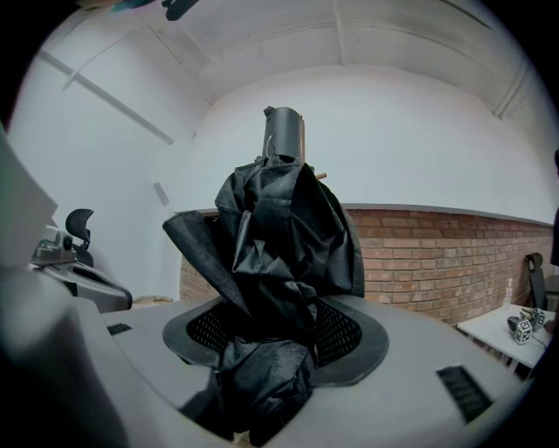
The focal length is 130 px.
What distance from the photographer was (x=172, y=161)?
1017 mm

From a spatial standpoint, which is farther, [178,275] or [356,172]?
[178,275]

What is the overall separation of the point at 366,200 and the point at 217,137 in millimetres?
1280

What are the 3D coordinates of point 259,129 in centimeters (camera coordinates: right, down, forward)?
(-14.7, -71.0, 86.6)

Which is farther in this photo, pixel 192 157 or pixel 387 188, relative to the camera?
pixel 192 157

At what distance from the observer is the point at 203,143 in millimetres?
1104

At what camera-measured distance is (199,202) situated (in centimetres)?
89.5

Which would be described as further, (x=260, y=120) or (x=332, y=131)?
(x=260, y=120)

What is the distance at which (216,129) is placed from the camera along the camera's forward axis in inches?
42.85

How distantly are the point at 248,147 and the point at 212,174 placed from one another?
341mm

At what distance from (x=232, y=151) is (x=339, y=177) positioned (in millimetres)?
776

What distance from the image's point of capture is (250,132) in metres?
0.890

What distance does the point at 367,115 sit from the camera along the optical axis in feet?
2.058

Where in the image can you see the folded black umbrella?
[284, 237]

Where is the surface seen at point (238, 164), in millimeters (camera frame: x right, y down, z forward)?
(-276, -399, 836)

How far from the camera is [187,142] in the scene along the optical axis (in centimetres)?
115.0

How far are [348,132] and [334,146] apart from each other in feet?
0.485

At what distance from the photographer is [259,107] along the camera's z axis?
0.957 m
